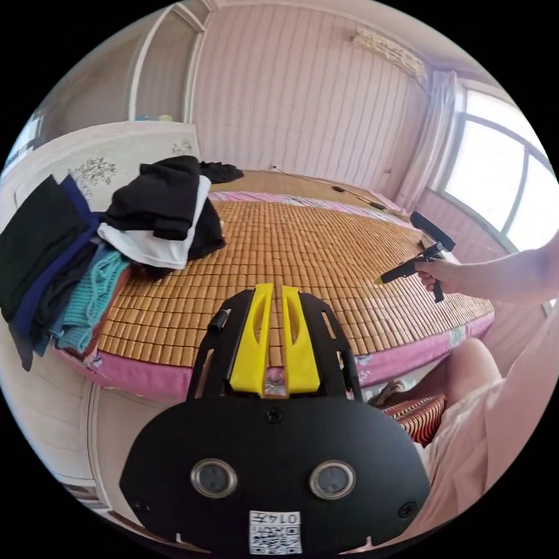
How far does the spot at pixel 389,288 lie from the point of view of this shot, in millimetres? 515 millimetres
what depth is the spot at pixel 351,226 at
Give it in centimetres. 85.6 centimetres
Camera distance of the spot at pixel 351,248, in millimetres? 686 millimetres
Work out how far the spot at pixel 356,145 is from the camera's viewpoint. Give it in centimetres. 154.4 centimetres
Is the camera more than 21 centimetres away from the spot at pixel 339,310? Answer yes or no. yes
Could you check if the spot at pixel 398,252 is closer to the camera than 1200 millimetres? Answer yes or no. yes
